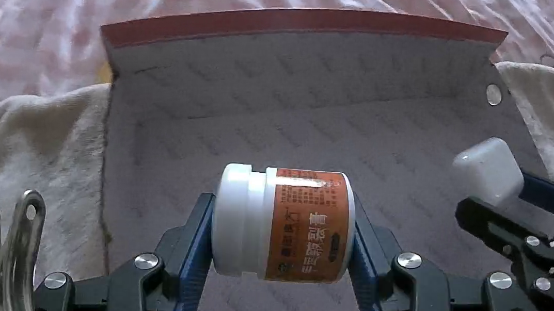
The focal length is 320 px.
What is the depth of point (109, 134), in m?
0.148
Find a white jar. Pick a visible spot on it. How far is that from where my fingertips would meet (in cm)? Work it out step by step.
Where the fingertips would meet: at (280, 202), depth: about 13.1 cm
White jar: at (278, 223), depth: about 9.1 cm
Forward = object depth - fingertip depth = 9.1 - 13.1 = -4.0 cm
Right of the fingertips: about 0.0 cm
Down from the fingertips: about -0.4 cm
Straight-line distance = sqrt(forward^2 + right^2 + down^2) = sqrt((-4.0)^2 + 0.0^2 + (-0.4)^2) = 4.0 cm
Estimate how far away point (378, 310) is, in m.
0.065
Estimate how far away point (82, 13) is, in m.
0.279
